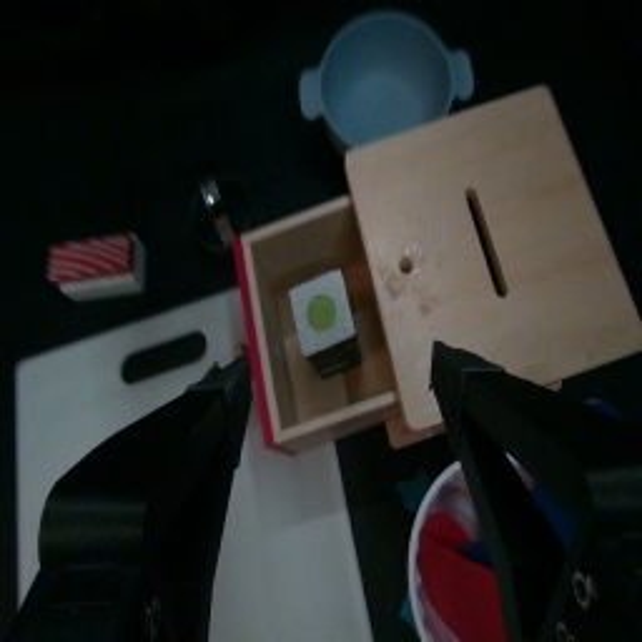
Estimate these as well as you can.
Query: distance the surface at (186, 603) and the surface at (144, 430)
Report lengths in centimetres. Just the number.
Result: 3.6
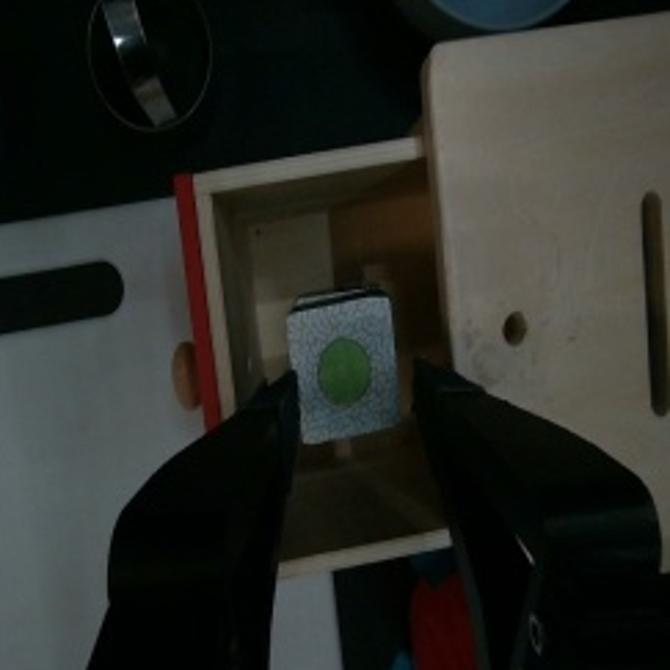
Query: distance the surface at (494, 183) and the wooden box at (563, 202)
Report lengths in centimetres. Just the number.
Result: 2.5
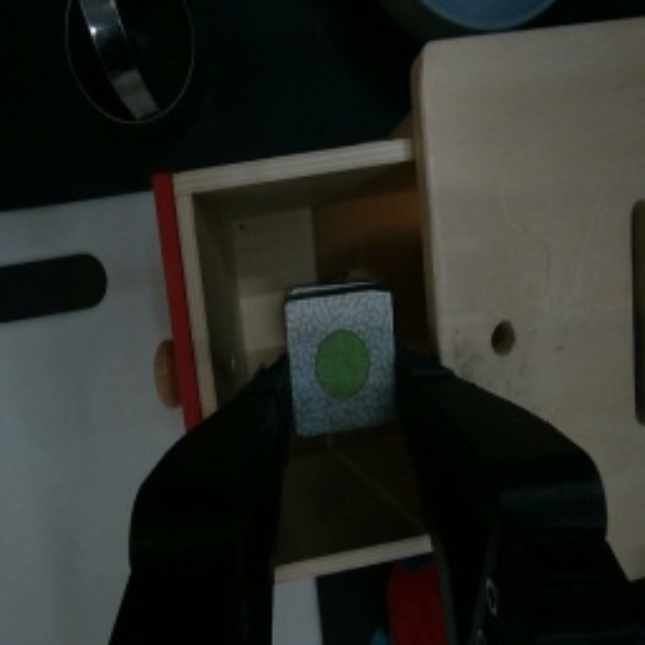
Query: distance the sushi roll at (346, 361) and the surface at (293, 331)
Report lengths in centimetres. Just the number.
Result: 1.9
